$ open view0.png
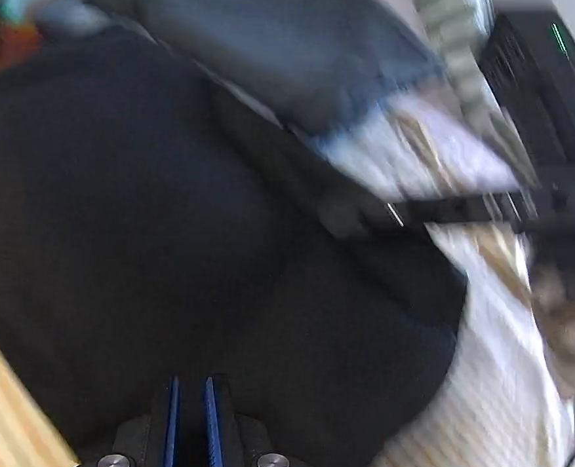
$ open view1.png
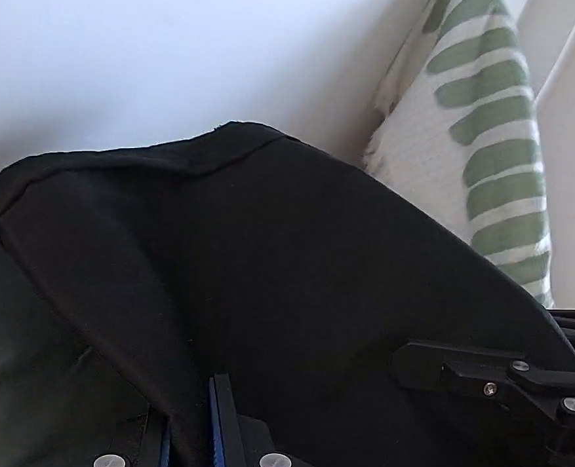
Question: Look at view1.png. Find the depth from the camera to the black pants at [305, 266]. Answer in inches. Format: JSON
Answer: {"estimate_in": 6.5}

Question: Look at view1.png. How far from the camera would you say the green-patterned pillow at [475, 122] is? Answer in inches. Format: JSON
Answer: {"estimate_in": 15.6}

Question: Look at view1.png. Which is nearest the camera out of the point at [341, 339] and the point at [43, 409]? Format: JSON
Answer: {"estimate": "point at [43, 409]"}

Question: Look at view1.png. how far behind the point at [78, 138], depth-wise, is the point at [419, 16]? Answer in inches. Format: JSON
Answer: {"estimate_in": 7.9}

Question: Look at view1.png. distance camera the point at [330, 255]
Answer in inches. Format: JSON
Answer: {"estimate_in": 6.7}

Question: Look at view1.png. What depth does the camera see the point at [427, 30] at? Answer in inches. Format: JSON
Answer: {"estimate_in": 16.6}

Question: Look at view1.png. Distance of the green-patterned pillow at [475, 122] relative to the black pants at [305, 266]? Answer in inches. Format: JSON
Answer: {"estimate_in": 13.3}

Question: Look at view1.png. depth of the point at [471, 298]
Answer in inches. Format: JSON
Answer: {"estimate_in": 6.3}

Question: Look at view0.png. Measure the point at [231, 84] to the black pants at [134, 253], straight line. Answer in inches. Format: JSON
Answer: {"estimate_in": 5.3}

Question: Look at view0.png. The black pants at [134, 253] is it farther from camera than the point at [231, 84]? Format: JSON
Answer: {"estimate": false}

